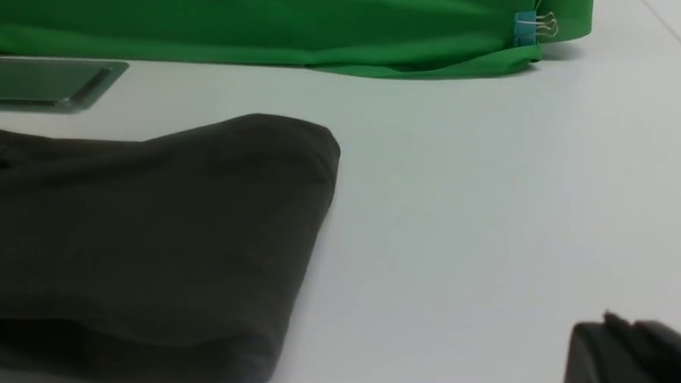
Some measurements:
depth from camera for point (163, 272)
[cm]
About 35.3 cm from the camera.
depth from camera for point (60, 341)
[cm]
About 32.8 cm from the camera.
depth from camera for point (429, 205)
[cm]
About 45.8 cm from the camera.
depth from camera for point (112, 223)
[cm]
About 40.2 cm from the camera.
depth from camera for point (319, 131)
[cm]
About 49.7 cm from the camera.
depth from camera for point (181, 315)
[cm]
About 31.7 cm from the camera.
